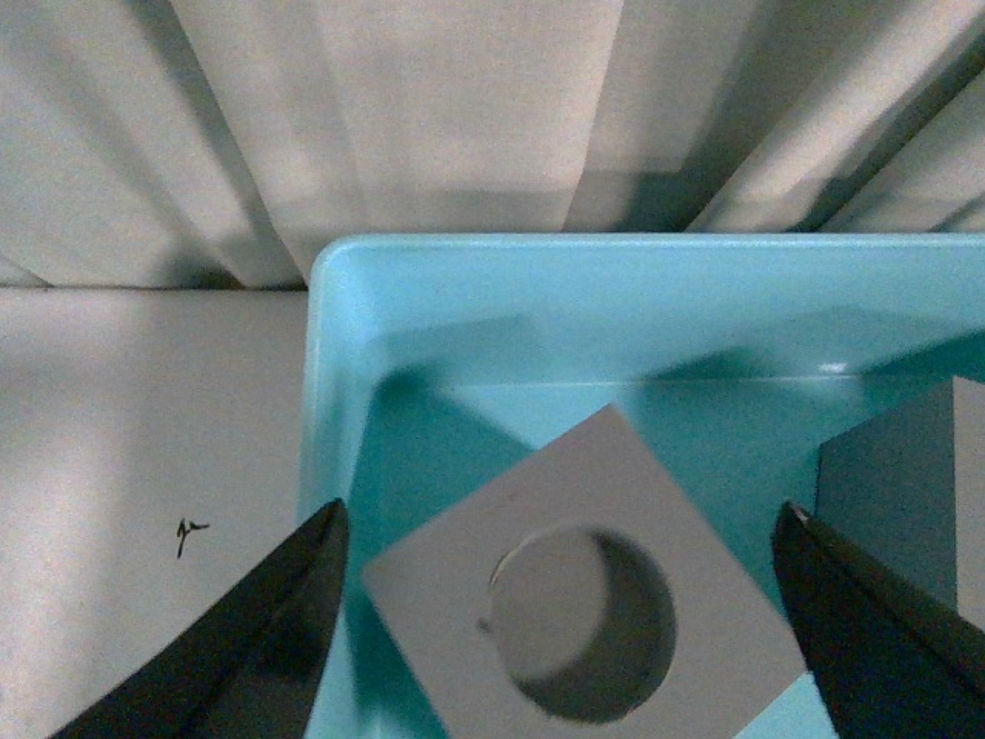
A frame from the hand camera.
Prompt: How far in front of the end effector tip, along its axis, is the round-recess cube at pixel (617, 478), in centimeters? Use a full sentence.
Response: Ignoring sideways offset, the round-recess cube at pixel (617, 478) is ahead of the fingertips along the gripper's axis by 7 centimeters.

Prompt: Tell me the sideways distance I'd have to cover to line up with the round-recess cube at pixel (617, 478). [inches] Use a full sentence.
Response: The left/right gap between the gripper fingers and the round-recess cube at pixel (617, 478) measures 1 inch to the right.

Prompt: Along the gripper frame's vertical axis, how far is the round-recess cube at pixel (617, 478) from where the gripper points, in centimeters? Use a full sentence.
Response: For the arm to point straight at the round-recess cube at pixel (617, 478), its up/down shift in the tool frame is 5 centimeters down.

